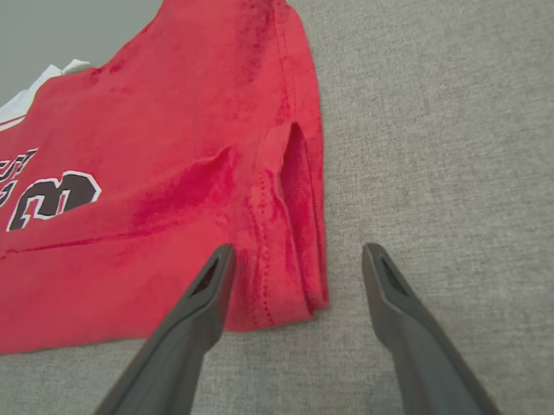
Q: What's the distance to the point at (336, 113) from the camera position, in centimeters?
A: 14.3
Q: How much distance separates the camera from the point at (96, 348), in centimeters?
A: 14.1
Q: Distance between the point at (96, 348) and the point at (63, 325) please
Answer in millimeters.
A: 21
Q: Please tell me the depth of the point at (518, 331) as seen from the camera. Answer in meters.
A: 0.078
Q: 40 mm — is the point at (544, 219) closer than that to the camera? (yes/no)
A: No.
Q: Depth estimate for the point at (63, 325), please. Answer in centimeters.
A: 14.7
